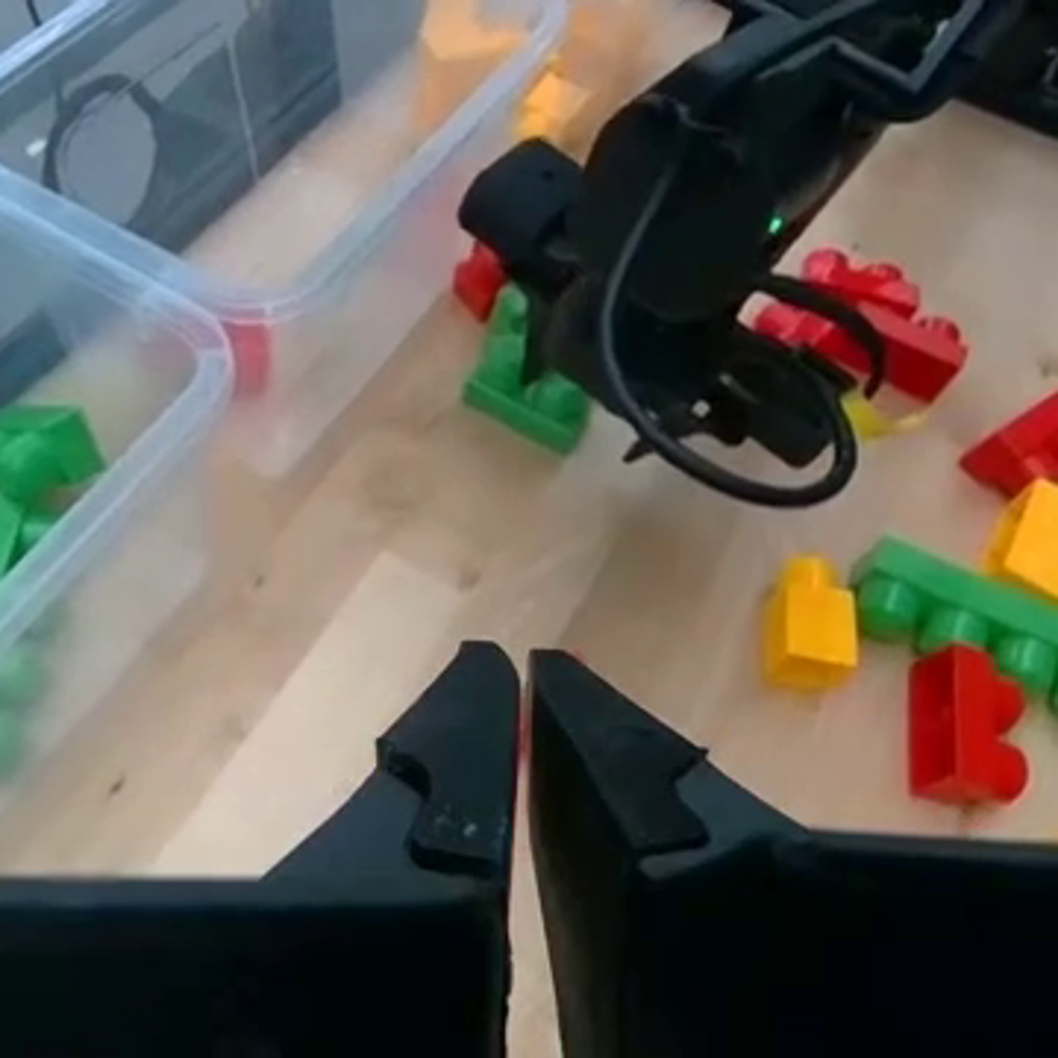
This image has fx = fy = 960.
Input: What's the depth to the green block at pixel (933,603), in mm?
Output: 432 millimeters.
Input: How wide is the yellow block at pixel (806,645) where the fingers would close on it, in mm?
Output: 37 millimeters.
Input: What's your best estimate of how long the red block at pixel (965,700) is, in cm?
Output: 6.7 centimeters.
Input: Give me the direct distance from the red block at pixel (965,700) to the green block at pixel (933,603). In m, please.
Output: 0.048 meters.
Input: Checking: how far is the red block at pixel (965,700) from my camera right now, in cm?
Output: 40.4 centimeters.
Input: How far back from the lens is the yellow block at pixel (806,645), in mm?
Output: 412 millimeters.
